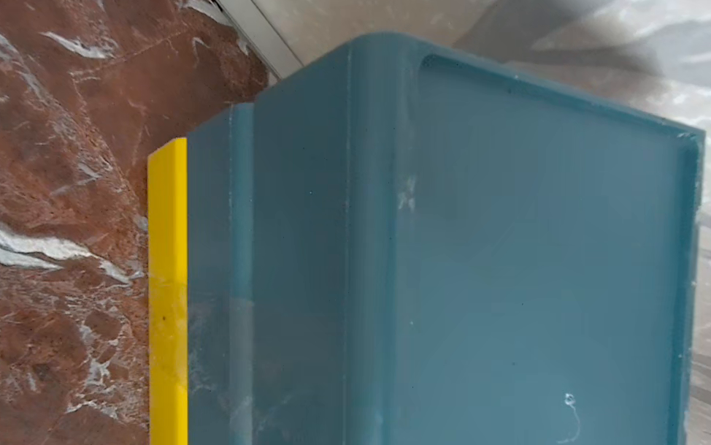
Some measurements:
**Question:** the camera and the spot at pixel (192,10) less than 500 mm apart?
**Answer:** yes

**Question:** Not the pixel distance, the real one: how far is the spot at pixel (620,152) from the spot at pixel (156,222)? I need it in millimetres.
**Answer:** 228

**Question:** Need the farther of the spot at pixel (660,20) and the spot at pixel (620,152) from the camera.
**Answer:** spot at pixel (660,20)

**Question:** How far from the camera would you say the spot at pixel (150,339) is? I need it in millimetres.
**Answer:** 298

**Question:** Which has more distance from the camera: the spot at pixel (421,139) or the spot at pixel (156,222)?
**Answer:** spot at pixel (156,222)

**Question:** Let me know the depth of the spot at pixel (457,169). I need it in millimetres.
**Answer:** 138

